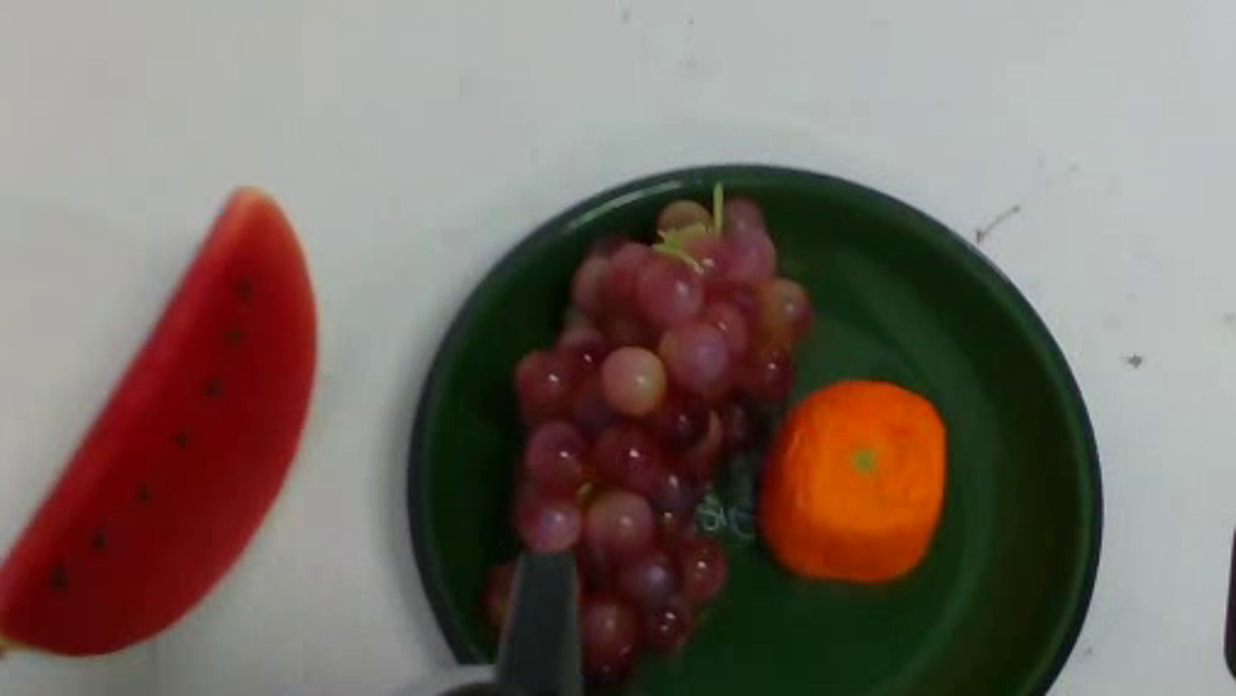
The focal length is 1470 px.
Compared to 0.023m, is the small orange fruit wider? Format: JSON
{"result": true}

